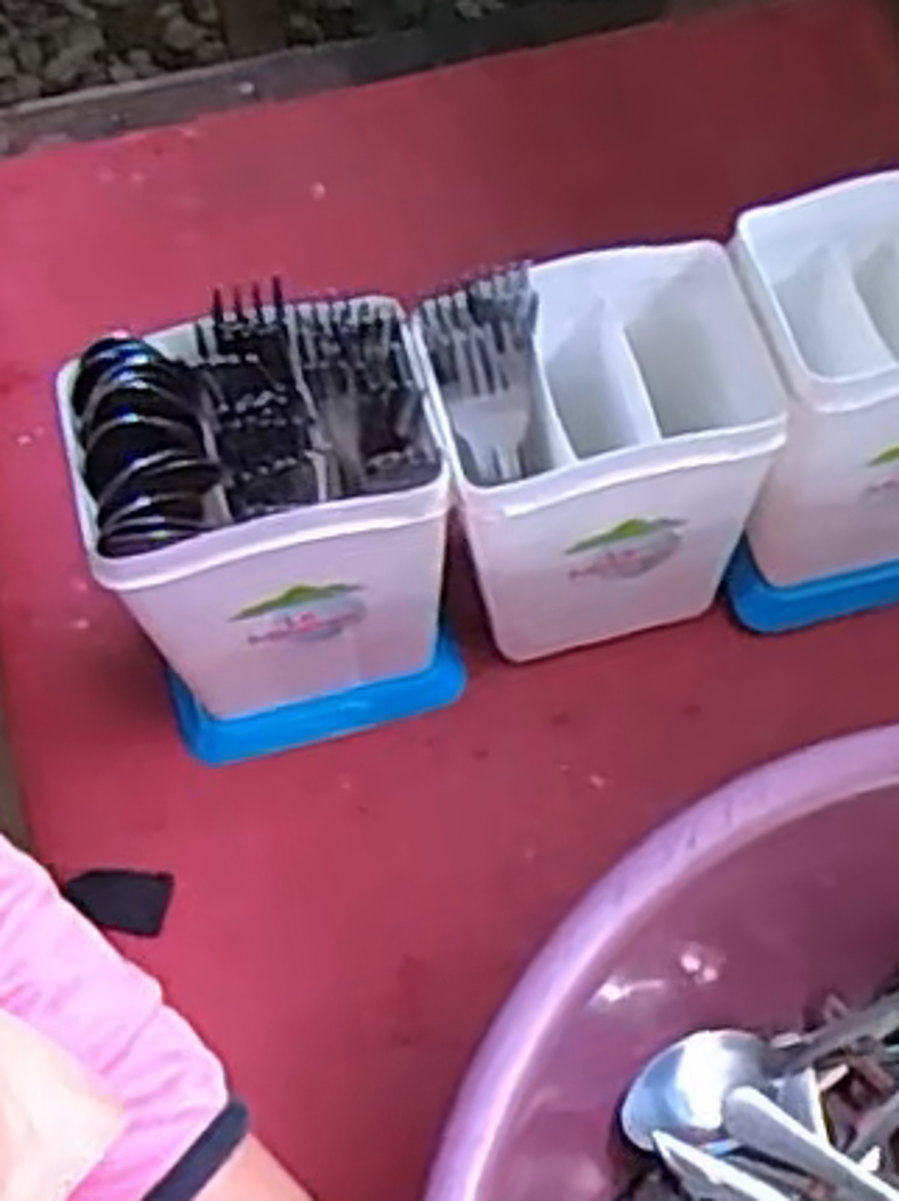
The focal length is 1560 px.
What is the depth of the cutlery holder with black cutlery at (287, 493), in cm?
59.2
